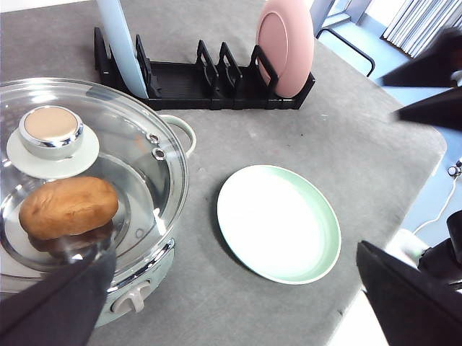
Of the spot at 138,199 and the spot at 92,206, the spot at 92,206 is higher.
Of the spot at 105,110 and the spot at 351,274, the spot at 105,110 is higher.
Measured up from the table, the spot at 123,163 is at 51 mm.
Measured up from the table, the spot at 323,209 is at 0 mm.
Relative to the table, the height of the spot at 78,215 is 93 mm.
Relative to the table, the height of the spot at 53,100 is 133 mm.
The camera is 421 mm above the table.
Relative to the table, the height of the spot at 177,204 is 134 mm.
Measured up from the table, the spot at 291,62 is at 125 mm.
